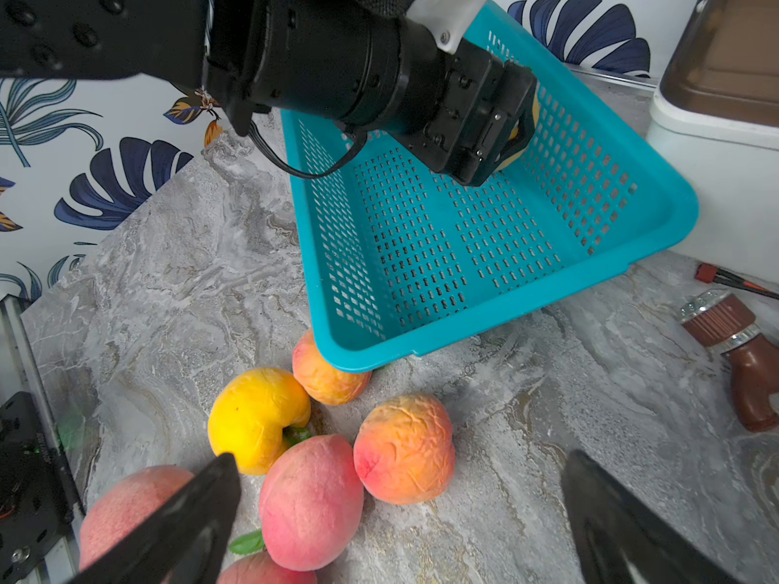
From the viewpoint of this photo, the basket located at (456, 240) is 355 millimeters away.
From the viewpoint of this photo, the brown tap fitting is 225 millimeters away.
The horizontal offset in the image from the tool tip to the basket is 54 millimeters to the right.
Measured sideways from the fingers, the position of the brown tap fitting is 251 millimeters to the right.
